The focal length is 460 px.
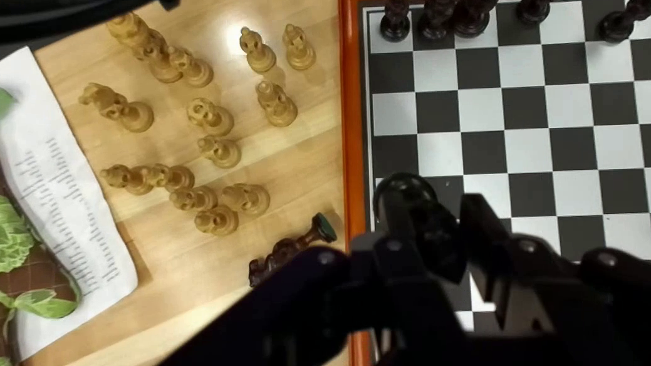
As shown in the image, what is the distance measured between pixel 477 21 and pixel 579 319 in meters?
0.36

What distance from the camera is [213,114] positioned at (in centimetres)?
41.4

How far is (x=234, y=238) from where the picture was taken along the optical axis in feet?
1.46

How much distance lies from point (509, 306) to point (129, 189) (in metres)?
0.41

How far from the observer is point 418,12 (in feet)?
1.40

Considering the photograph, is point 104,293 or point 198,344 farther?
point 104,293

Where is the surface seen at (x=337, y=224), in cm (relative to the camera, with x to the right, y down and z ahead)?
(1.2, 3.9, 43.5)

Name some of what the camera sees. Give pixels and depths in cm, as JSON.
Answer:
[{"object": "chessboard", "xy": [353, 106], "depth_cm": 42.7}]

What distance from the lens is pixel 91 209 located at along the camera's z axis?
1.523 feet

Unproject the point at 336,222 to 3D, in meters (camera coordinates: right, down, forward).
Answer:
(0.011, 0.037, 0.435)

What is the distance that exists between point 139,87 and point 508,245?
1.434 feet

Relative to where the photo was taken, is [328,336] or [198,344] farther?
[328,336]

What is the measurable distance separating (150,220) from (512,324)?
405 mm

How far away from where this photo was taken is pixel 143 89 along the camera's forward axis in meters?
0.47

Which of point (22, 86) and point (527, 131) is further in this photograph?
point (22, 86)

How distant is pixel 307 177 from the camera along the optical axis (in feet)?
1.45

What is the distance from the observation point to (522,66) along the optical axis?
0.41 metres

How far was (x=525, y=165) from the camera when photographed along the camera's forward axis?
402 mm
